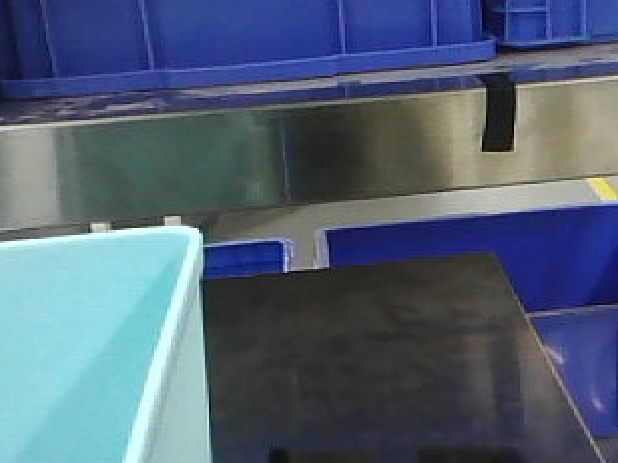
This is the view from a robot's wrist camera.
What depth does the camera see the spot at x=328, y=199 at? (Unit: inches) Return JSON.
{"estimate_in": 22.1}
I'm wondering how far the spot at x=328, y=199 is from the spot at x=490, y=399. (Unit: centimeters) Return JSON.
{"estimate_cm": 17.3}
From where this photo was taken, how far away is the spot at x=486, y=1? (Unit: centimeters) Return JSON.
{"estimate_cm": 74.2}
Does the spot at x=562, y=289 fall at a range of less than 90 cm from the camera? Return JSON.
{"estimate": false}
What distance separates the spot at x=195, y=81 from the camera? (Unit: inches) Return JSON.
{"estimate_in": 28.2}
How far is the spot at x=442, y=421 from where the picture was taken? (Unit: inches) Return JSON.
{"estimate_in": 16.6}
